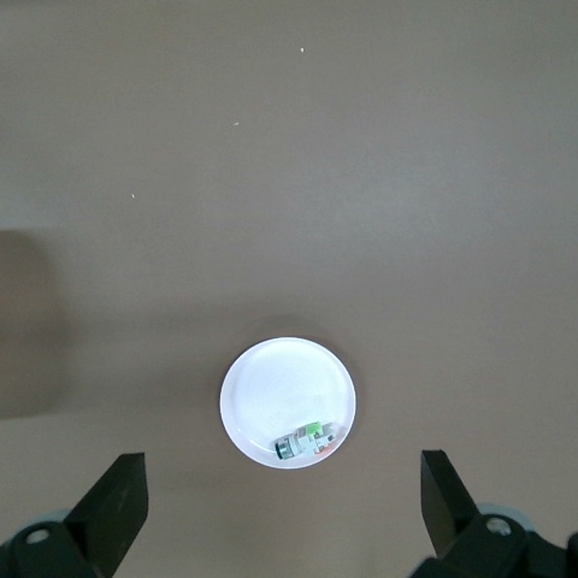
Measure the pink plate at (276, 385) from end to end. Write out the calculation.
Physical size ≈ 18.6 cm
Edge pixels: (219, 403), (355, 403)
Size in the image = 355 - 219 = 136 px
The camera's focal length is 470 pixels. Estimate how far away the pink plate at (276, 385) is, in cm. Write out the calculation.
Distance = focal length * physical size / size in the image = 470 * 18.6 / 136 = 64.3 cm
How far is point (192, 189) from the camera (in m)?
0.62
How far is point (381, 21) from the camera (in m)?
0.60
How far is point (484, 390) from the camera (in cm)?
65.3
